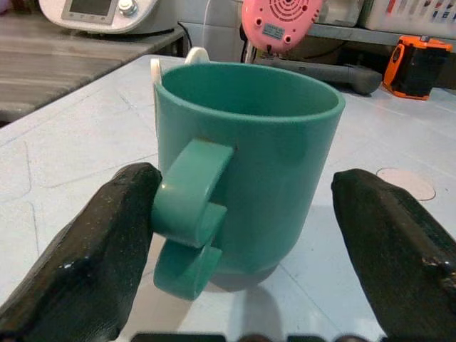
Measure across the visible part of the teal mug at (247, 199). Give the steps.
Actual span ≈ 11.3 cm
Opposite edges: (247, 64), (248, 274)
Span in pixels = √((248 − 247)² + (274 − 64)²) = 210 px
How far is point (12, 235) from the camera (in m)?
0.164
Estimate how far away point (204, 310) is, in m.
0.135
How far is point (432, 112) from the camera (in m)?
0.433
